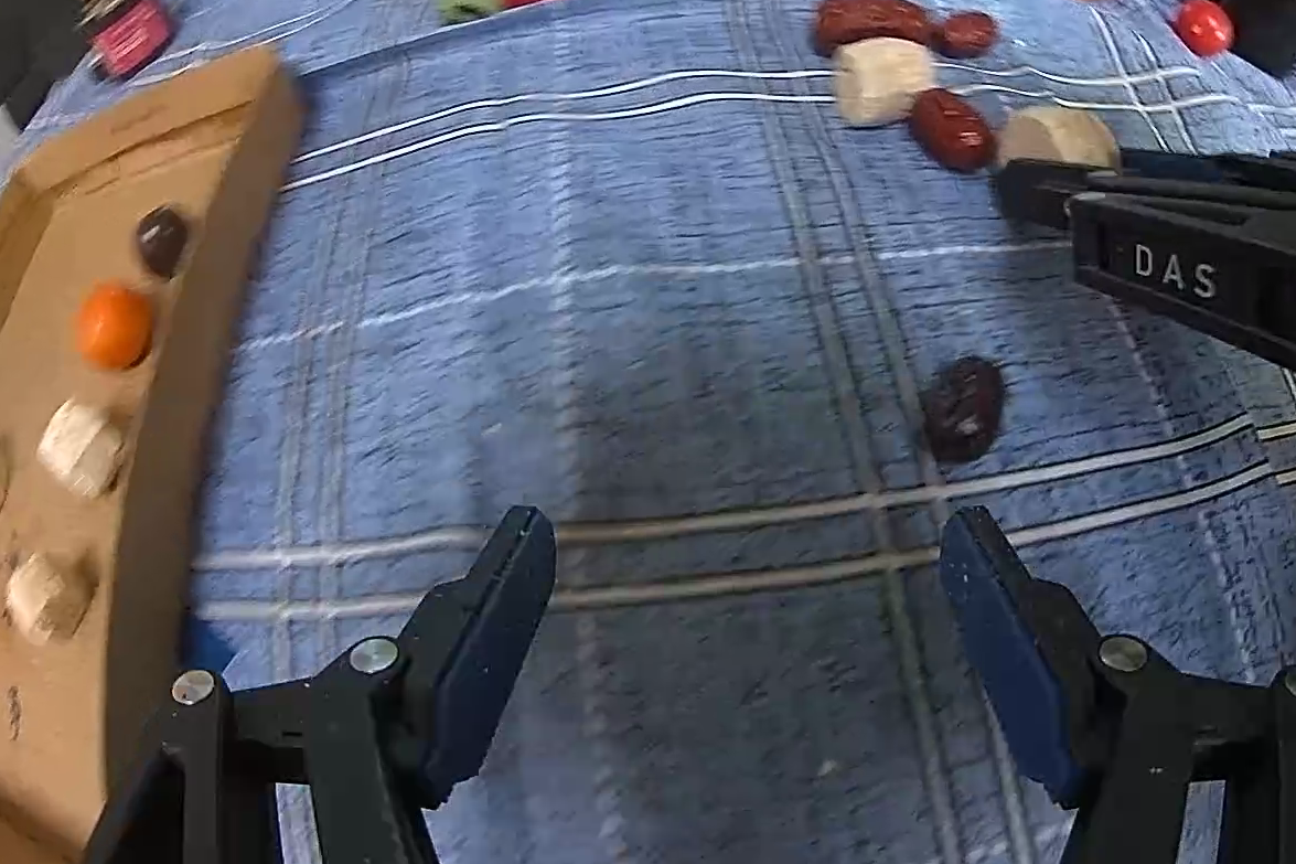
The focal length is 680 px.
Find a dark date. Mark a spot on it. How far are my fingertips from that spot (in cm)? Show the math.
Where the fingertips would meet: at (747, 512), depth ~ 13.1 cm
Dark date: at (963, 407), depth ~ 15.2 cm
Ahead = object depth - fingertip depth = 15.2 - 13.1 = 2.1 cm
Right of the fingertips ~ 5.0 cm
Down from the fingertips ~ -1.8 cm
Distance = sqrt(ahead**2 + right**2 + down**2) = sqrt(2.1**2 + 5.0**2 + (-1.8)**2) = 5.7 cm
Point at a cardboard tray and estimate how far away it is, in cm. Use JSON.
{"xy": [202, 278], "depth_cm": 15.4}
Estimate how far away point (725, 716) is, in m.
0.127
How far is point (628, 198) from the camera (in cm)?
20.0
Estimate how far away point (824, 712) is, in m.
0.128
